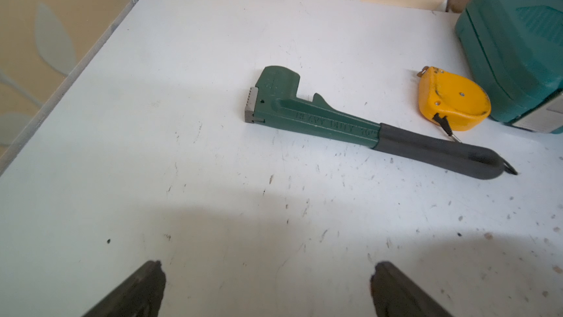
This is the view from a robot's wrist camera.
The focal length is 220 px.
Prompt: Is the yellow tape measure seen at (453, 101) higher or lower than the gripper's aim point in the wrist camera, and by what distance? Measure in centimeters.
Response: up: 3.1

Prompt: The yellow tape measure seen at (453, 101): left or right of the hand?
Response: right

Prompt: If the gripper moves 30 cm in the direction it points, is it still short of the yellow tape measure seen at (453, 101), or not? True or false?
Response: False

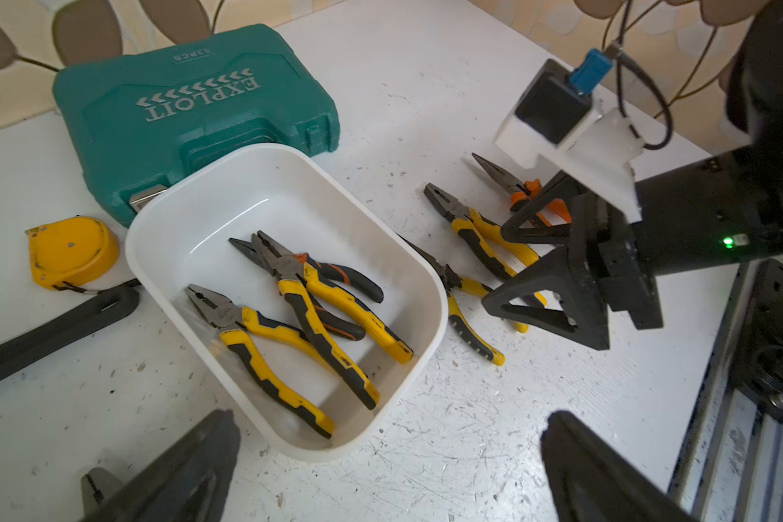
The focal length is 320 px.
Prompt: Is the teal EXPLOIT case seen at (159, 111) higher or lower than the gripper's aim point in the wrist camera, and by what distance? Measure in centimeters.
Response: up: 5.4

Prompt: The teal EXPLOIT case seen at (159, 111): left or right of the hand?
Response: left

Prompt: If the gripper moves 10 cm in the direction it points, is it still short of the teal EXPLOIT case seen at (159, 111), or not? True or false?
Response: True

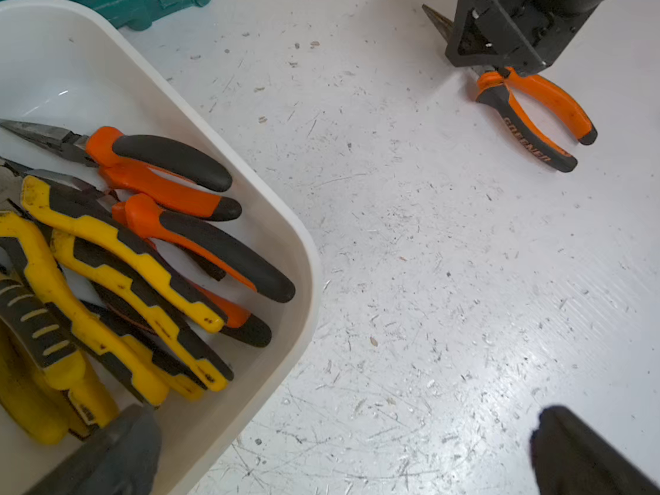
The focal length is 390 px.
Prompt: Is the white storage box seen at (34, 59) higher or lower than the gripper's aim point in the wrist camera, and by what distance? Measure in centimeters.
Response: up: 5.3

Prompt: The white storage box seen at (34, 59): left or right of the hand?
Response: left

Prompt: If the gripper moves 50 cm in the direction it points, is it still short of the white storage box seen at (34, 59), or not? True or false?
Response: False

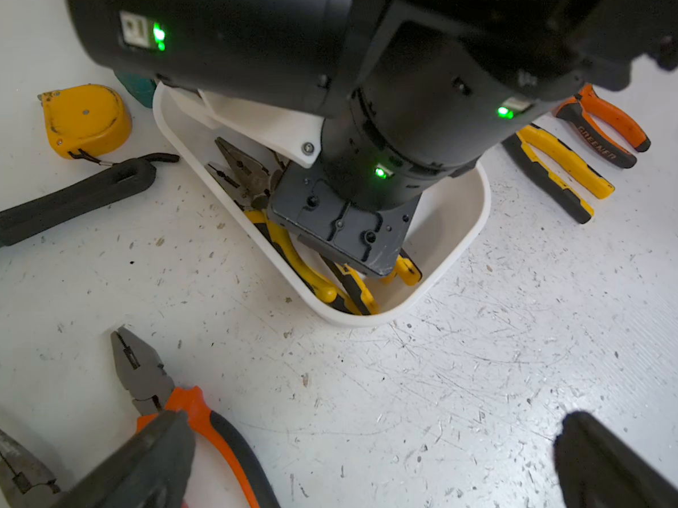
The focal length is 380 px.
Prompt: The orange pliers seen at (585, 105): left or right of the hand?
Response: right

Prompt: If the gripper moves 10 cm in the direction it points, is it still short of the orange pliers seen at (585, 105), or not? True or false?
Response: True

